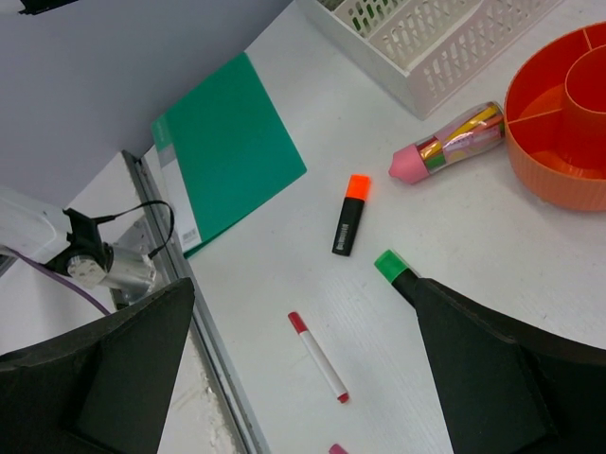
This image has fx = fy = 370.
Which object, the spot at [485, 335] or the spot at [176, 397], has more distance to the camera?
spot at [176, 397]
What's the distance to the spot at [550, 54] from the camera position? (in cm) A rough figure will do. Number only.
33
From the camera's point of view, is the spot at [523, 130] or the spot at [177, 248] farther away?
spot at [177, 248]
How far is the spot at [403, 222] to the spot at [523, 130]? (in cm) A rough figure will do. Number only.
16
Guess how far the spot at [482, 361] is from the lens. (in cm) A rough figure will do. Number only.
9
